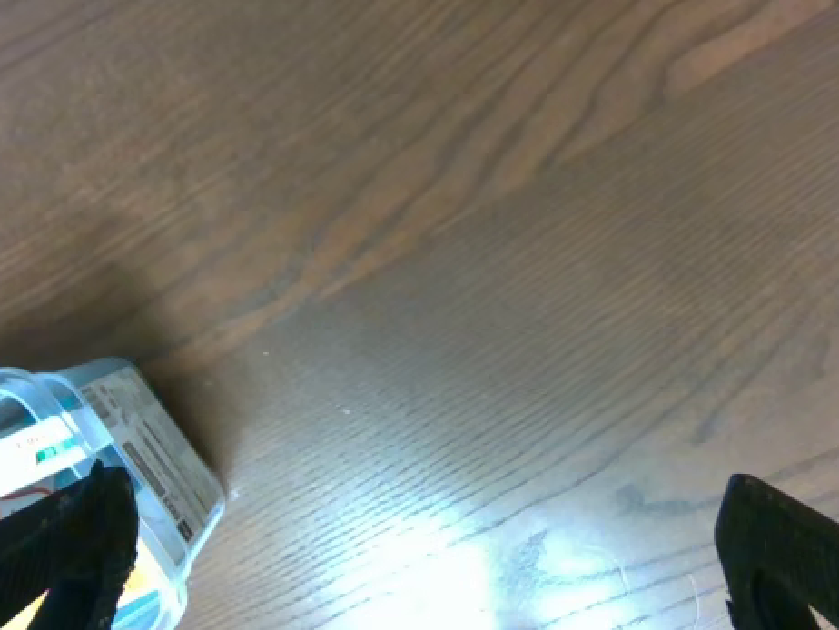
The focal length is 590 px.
The gripper's remaining advance to be level with the container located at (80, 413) is 14.3 centimetres.
Measured left/right from the fingertips, the container sits 15.3 centimetres to the left.
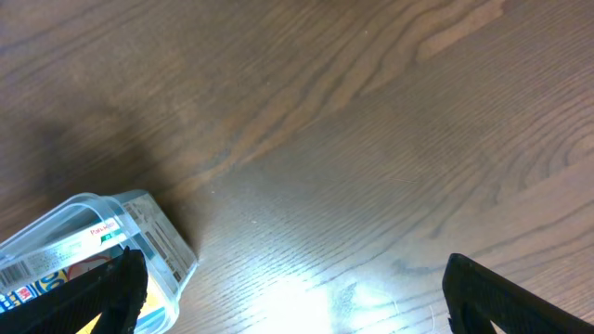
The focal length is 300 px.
The gripper's remaining advance to be level with the container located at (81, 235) is 13.5 centimetres.
Measured left/right from the fingertips, the container sits 18.3 centimetres to the left.
